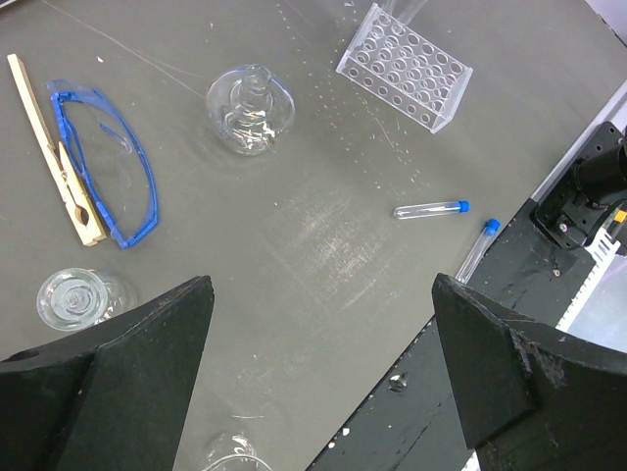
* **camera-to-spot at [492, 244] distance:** 0.43 m
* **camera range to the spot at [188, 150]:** 0.36 m
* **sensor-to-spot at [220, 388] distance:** 0.33 m
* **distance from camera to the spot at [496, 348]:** 0.09 m
